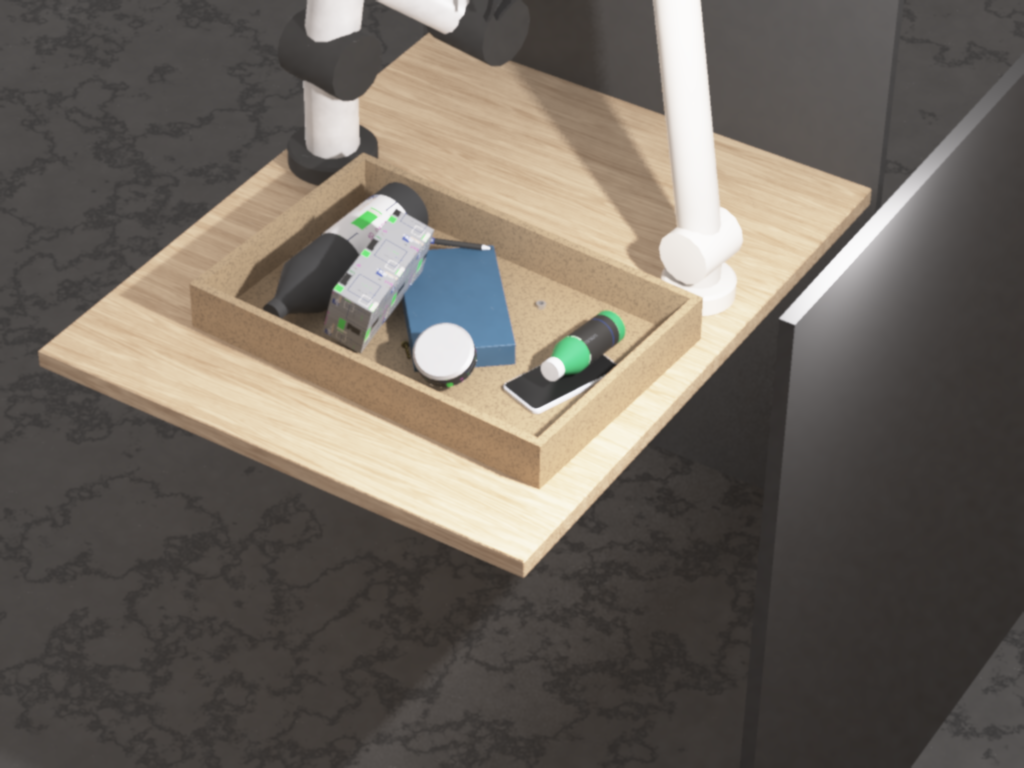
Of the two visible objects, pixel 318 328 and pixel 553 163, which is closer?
pixel 318 328

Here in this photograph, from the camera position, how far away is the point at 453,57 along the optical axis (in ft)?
15.51

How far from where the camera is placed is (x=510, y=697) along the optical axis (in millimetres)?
4548

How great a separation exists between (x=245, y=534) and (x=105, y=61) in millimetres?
1465

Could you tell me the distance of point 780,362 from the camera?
3.35 metres

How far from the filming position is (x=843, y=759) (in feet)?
13.47

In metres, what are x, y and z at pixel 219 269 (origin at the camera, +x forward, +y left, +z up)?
(4.156, 0.413, 0.162)

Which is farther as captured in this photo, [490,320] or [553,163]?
[553,163]

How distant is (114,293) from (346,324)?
0.38m

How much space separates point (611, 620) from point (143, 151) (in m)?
1.56

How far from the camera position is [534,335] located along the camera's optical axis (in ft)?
13.66

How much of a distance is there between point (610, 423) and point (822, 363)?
0.63m

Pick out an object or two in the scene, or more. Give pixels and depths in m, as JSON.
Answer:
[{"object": "box", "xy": [462, 302], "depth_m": 4.162}, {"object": "bottle", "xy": [339, 251], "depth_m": 4.174}]

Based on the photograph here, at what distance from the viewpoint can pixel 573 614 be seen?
4.69 meters

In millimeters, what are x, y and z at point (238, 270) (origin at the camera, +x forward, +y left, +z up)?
(4197, 390, 162)

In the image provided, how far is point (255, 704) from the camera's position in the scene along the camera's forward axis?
14.862 ft

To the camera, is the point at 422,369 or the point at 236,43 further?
the point at 236,43

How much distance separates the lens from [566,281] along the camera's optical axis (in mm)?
4249
